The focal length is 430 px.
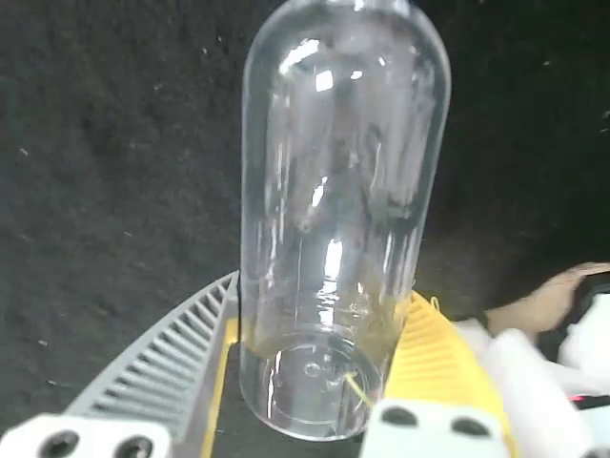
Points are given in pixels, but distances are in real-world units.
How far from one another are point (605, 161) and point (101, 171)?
0.167 meters

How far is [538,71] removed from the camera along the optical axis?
0.431 feet

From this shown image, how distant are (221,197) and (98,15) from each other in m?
0.064

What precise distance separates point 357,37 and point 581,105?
8.7cm

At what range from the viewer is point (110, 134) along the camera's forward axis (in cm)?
14.0

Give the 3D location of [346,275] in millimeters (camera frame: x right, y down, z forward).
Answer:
(13, 12, 106)

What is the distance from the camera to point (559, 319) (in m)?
0.170

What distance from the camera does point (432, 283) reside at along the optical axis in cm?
16.3

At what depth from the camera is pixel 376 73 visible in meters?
0.094

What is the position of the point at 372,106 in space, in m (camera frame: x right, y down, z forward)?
(0.017, -0.026, 0.096)

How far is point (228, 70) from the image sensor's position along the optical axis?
13.2 cm

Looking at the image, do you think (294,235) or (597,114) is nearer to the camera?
(294,235)

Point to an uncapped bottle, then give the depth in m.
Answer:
(342,143), 0.098 m

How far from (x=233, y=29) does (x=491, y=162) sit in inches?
3.61

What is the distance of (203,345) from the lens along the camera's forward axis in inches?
3.95

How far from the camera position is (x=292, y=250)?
0.107 metres

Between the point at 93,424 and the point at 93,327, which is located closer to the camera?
the point at 93,424
